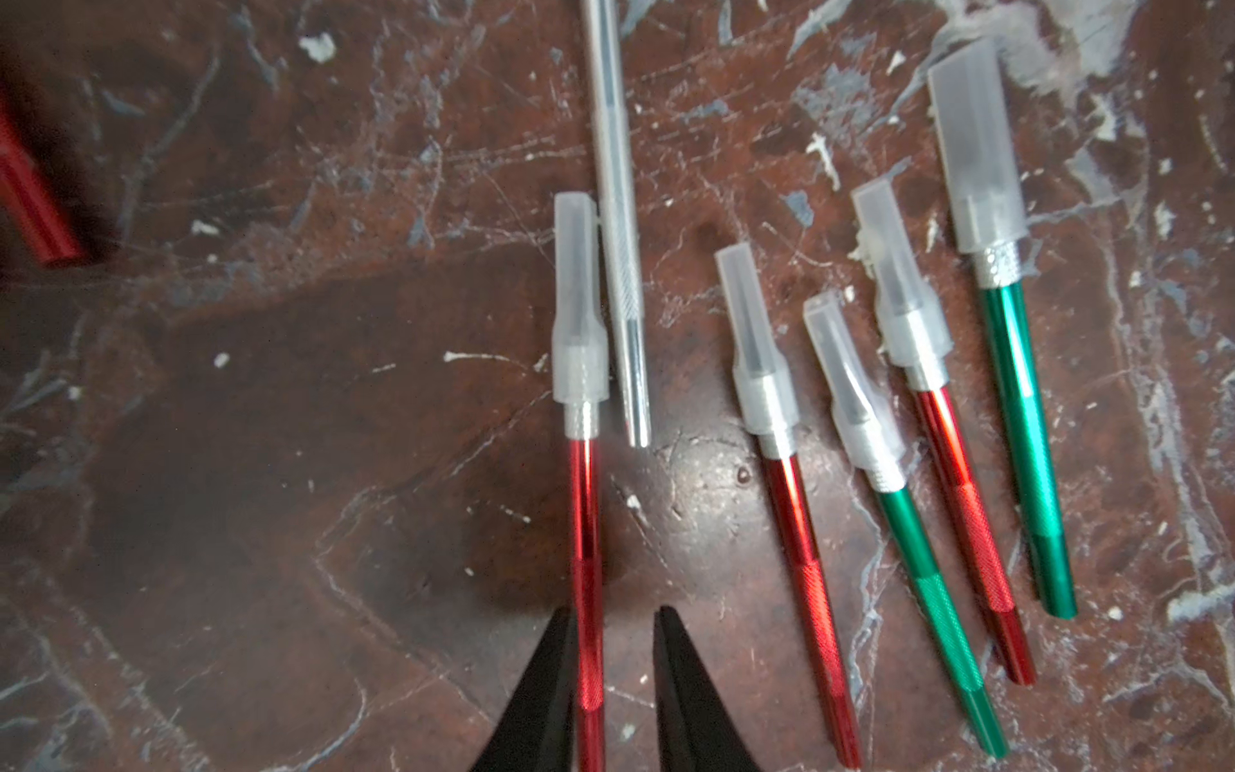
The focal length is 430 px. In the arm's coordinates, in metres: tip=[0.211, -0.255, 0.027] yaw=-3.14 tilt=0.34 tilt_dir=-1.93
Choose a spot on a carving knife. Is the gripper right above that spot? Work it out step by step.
Carving knife: at (584, 534)
Spot straight below the gripper: (607, 588)
Error right in the picture: about -0.006 m
Error up in the picture: about 0.015 m
Picture right, in the arm's axes = (cos(yaw), sin(yaw)) = (cos(-3.14), sin(-3.14)) = (-1.000, -0.002)
Picture up, in the arm's axes = (-sin(yaw), cos(yaw)) = (0.002, -1.000)
Move = error right * picture right + error up * picture up = -0.006 * (-1.000, -0.002) + 0.015 * (0.002, -1.000) = (0.006, -0.015) m
New position = tip + move = (0.211, -0.255) + (0.006, -0.015) = (0.217, -0.270) m
Length of the move = sqrt(0.006^2 + (-0.015)^2) = 0.016 m
Lined up (within 0.02 m)? 0.016 < 0.02, so yes
